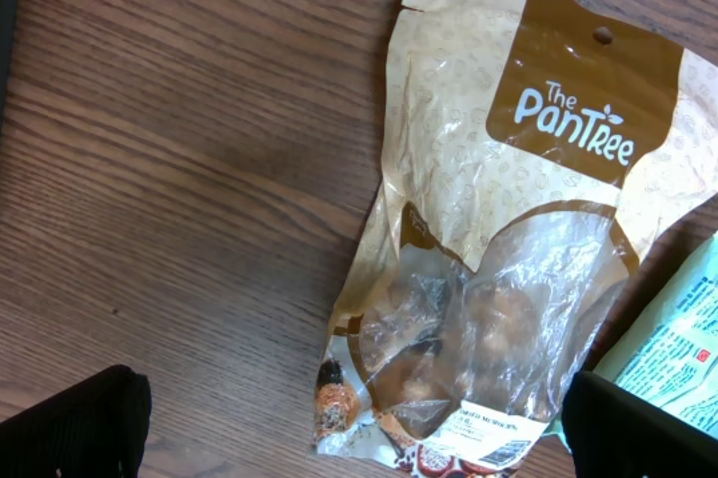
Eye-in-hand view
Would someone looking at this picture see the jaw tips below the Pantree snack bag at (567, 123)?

Yes.

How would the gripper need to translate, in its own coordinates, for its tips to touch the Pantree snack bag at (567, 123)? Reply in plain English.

Should be 8.1 cm to the right, 4.1 cm up and 8.9 cm forward.

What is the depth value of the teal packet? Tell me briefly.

Maybe 18.7 cm.

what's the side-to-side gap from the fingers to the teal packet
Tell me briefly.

For the teal packet: 14.9 cm to the right.

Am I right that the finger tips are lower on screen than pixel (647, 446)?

No.

